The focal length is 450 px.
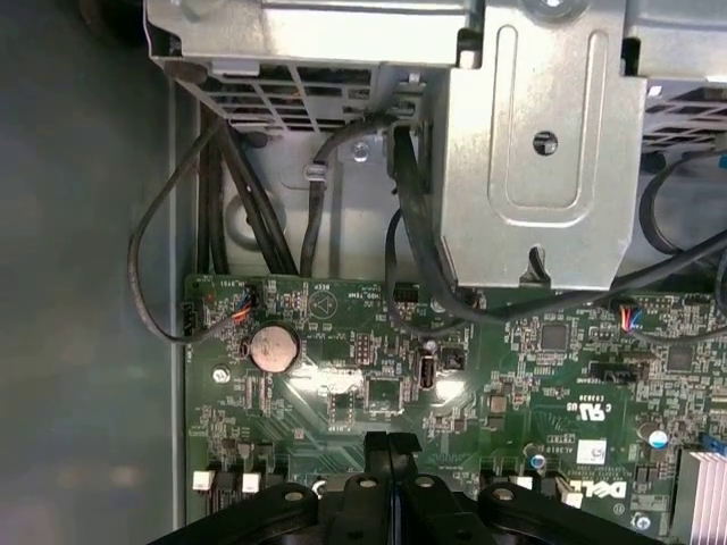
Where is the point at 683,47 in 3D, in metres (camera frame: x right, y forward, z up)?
(0.080, 0.111, 0.058)

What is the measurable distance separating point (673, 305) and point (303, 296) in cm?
16.6

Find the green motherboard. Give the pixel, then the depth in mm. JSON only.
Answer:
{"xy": [341, 385], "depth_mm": 203}

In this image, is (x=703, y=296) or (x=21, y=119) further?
(x=703, y=296)

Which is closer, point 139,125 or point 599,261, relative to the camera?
point 599,261

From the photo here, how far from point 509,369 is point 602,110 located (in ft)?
0.41

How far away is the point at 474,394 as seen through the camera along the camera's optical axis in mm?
204

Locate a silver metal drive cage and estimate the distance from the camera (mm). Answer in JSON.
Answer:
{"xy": [534, 148], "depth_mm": 111}

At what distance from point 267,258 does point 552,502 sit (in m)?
0.15

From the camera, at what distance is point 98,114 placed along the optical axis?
5.23 inches

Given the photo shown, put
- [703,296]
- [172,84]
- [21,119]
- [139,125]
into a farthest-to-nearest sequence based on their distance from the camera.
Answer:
[703,296] > [172,84] > [139,125] > [21,119]

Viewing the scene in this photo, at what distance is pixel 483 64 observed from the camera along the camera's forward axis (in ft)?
0.36

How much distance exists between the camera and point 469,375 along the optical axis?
0.20m

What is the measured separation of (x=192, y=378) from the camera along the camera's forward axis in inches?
7.96

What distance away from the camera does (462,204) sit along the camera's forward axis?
11.2 centimetres

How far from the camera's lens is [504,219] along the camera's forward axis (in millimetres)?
113

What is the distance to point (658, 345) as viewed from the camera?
0.20m

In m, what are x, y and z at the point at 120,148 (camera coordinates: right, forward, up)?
(-0.079, 0.146, 0.043)

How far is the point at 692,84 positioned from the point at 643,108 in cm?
1.8
